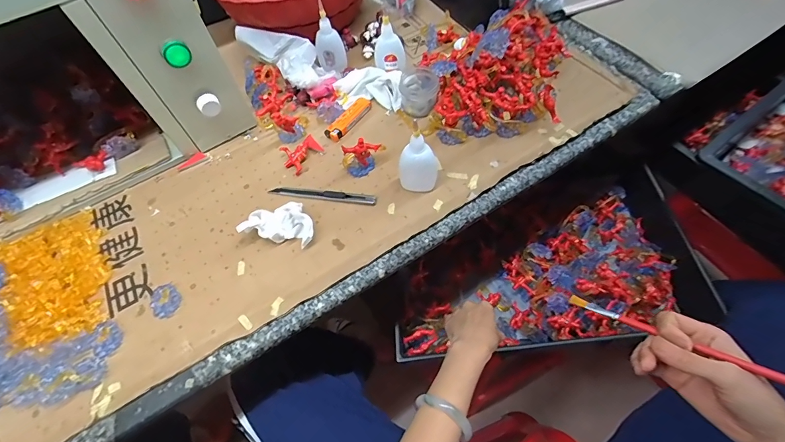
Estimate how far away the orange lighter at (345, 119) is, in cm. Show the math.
Edge pixels: (329, 139), (369, 99)
True size across the line of sight: about 7.9 cm
Size in the image = sqrt((369 - 329)^2 + (139 - 99)^2) = 57 px
Focal length: about 380 px
Distance from the camera = focal length * true size / size in the image = 380 * 7.9 / 57 = 52.7 cm
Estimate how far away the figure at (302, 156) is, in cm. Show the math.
Edge pixels: (284, 165), (315, 139)
True size across the line of sight: about 5.4 cm
Size in the image = sqrt((315 - 284)^2 + (165 - 139)^2) = 40 px
Distance from the camera = focal length * true size / size in the image = 380 * 5.4 / 40 = 51.3 cm
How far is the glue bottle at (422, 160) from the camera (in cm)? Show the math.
Edge pixels: (412, 119), (427, 192)
True size across the line of sight: about 8.4 cm
Size in the image = sqrt((427 - 412)^2 + (192 - 119)^2) = 75 px
Distance from the camera = focal length * true size / size in the image = 380 * 8.4 / 75 = 42.6 cm
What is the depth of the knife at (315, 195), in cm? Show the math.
Edge pixels: (270, 189), (376, 201)
True size across the line of sight: about 13.1 cm
Size in the image = sqrt((376 - 270)^2 + (201 - 189)^2) = 107 px
Distance from the camera = focal length * true size / size in the image = 380 * 13.1 / 107 = 46.5 cm
